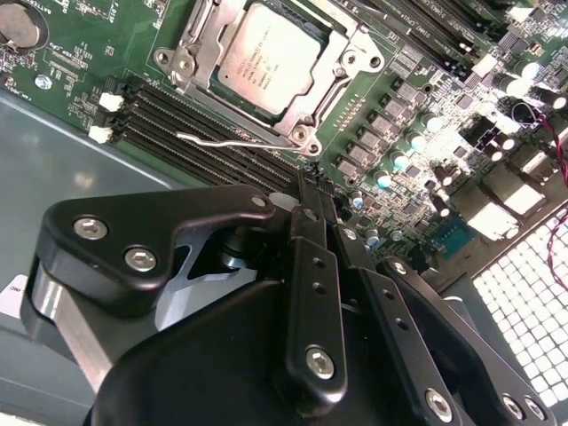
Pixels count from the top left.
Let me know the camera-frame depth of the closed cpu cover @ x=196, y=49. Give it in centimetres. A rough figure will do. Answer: 18 centimeters
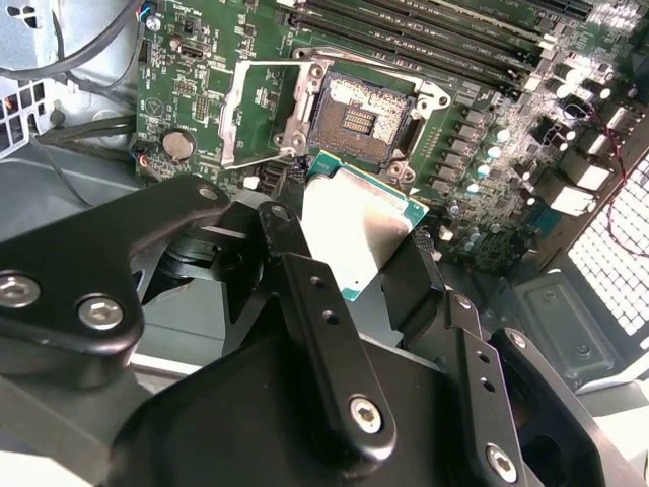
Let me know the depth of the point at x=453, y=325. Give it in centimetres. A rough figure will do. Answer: 11 centimeters
